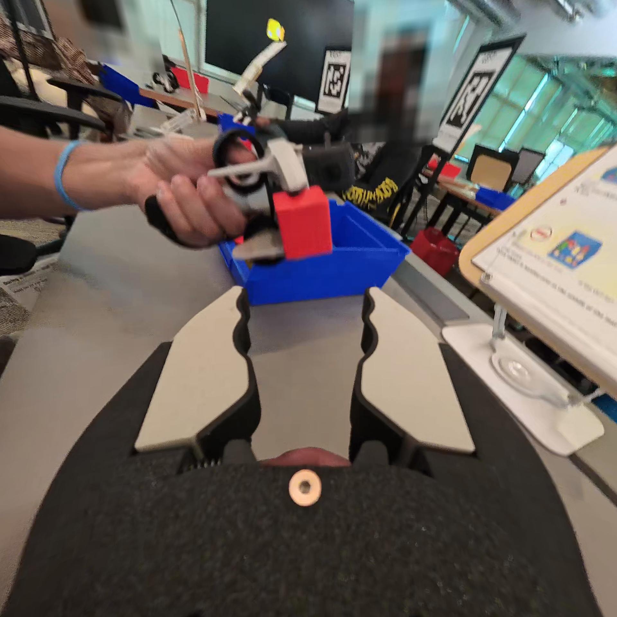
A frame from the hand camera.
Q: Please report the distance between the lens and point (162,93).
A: 147.7 cm
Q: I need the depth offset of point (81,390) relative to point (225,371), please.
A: 15.6 cm
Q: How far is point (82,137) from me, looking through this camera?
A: 150.2 cm
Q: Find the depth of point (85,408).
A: 22.5 cm
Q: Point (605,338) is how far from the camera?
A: 28.4 cm
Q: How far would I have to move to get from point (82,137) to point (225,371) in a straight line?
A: 216.9 cm
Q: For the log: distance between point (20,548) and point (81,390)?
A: 10.9 cm
